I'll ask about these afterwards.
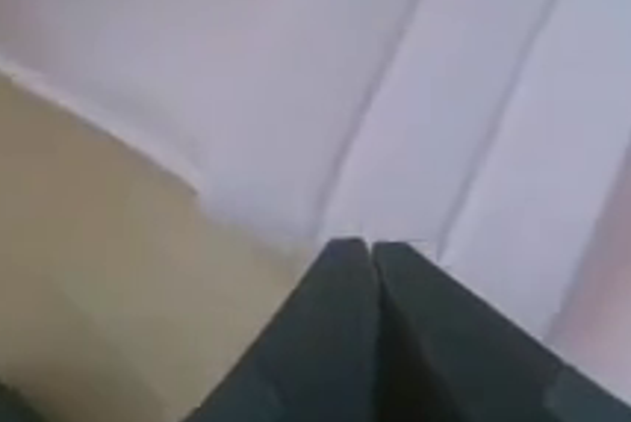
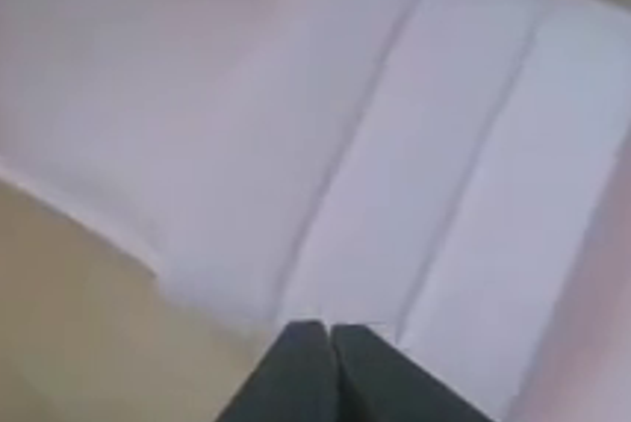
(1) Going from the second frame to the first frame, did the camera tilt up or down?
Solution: down
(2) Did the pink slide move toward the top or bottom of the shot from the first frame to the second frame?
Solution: bottom
